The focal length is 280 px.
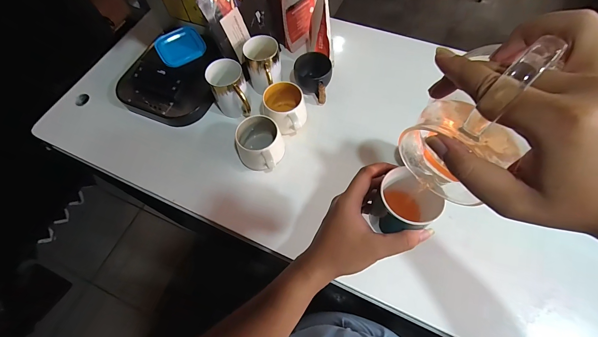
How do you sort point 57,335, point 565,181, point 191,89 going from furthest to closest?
point 57,335, point 191,89, point 565,181

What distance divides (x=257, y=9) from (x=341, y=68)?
220mm

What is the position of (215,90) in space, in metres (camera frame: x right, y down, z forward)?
(-0.162, -0.152, 0.544)

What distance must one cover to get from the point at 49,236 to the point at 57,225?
6.7 centimetres

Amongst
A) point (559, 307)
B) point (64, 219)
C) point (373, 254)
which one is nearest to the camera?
point (373, 254)

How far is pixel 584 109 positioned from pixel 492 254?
42.2 centimetres

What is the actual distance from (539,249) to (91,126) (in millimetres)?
940

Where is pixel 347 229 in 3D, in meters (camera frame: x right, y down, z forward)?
(0.050, 0.064, 0.292)

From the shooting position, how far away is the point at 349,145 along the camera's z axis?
0.555m

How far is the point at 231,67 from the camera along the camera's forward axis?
0.581 meters

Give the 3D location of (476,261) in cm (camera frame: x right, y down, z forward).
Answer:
(29.9, 15.6, 46.9)

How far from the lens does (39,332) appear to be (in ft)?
4.084

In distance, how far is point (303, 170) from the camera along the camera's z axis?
55.5 cm

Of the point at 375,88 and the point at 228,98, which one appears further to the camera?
the point at 375,88

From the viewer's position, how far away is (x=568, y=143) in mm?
136

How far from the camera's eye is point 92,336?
4.332ft

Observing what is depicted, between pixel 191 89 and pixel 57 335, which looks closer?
pixel 191 89

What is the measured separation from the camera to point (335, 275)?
0.294 meters

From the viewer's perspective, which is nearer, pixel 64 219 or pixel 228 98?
pixel 228 98

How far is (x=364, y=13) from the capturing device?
6.963 ft

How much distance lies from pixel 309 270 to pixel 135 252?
4.874 feet

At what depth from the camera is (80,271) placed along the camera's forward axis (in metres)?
1.355

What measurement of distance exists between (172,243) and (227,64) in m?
1.080
